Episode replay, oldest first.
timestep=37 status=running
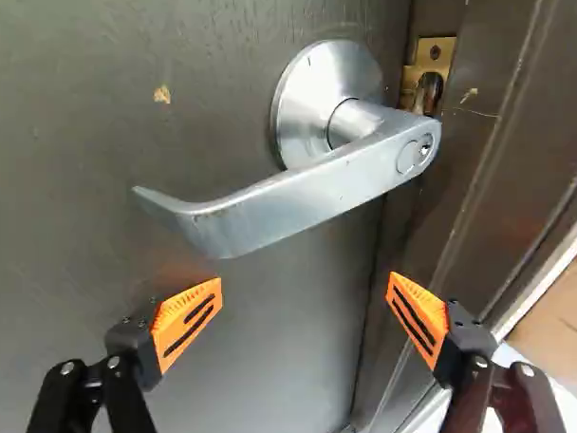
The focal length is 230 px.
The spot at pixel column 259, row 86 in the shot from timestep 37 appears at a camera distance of 0.13 metres.
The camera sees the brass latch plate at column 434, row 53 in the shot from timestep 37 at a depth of 0.14 metres.
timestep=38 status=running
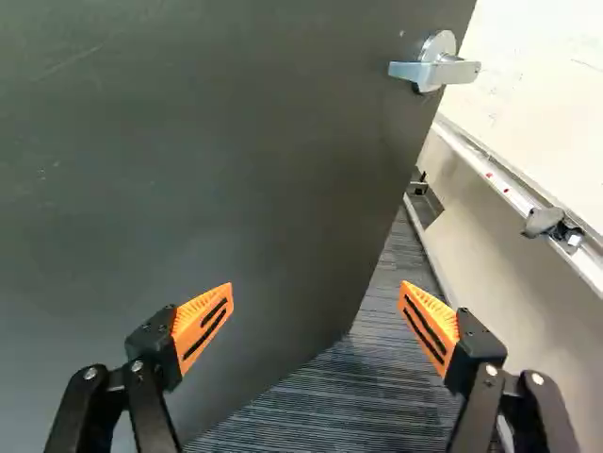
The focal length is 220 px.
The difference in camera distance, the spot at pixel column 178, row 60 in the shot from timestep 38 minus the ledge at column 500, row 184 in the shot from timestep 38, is -0.58 metres.
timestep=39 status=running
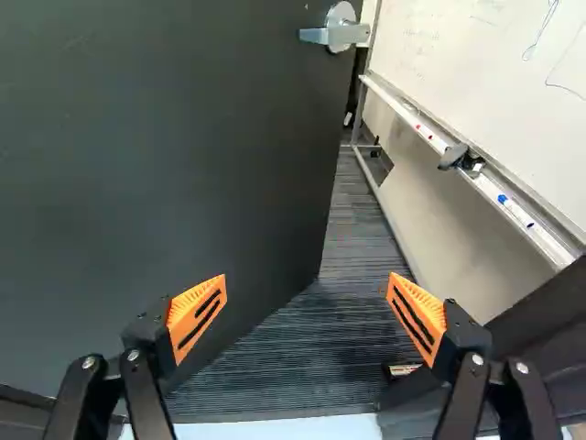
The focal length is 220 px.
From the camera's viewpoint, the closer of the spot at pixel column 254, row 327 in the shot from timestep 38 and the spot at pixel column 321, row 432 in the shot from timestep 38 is the spot at pixel column 254, row 327 in the shot from timestep 38.
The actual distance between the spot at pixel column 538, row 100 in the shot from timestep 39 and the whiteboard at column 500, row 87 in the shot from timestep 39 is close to 0.14 metres.
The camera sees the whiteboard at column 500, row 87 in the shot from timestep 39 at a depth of 0.63 metres.
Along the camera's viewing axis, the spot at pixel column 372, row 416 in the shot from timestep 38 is 0.80 metres out.
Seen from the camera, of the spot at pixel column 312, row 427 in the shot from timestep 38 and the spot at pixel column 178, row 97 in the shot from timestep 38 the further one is the spot at pixel column 312, row 427 in the shot from timestep 38.
